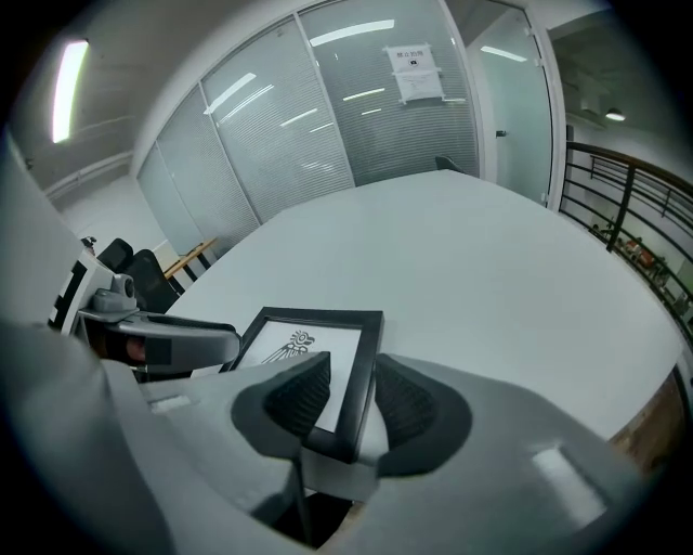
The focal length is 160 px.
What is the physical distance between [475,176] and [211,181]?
2597 mm

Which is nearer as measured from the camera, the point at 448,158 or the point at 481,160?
the point at 448,158

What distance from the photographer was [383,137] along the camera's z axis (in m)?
1.034

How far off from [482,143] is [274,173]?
180.2cm

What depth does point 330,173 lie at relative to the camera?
1.254 m

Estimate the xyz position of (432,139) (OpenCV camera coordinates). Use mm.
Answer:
(632, -1029, 985)

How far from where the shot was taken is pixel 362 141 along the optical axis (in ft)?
3.522

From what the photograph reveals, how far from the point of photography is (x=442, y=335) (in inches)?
5.17

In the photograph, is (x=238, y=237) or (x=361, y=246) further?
(x=238, y=237)

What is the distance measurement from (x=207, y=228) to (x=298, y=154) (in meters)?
1.593

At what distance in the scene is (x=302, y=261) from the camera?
326 millimetres

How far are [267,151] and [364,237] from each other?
1489 mm

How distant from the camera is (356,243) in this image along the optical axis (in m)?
0.320

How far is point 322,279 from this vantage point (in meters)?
0.258

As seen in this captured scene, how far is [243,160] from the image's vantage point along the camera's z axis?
120.3 cm

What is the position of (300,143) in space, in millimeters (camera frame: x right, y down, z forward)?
(-412, -1053, 1110)

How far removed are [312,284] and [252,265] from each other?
253mm

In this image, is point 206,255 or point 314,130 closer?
point 314,130

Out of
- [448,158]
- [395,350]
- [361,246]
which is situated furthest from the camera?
[448,158]

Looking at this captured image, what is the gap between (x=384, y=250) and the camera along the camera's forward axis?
26.8 centimetres

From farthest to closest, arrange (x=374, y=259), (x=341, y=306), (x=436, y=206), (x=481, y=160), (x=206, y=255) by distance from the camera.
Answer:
(x=206, y=255)
(x=481, y=160)
(x=436, y=206)
(x=374, y=259)
(x=341, y=306)

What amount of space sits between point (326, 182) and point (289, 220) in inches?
32.98

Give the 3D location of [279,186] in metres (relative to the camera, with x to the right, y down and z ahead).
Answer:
(-0.658, -0.792, 1.354)
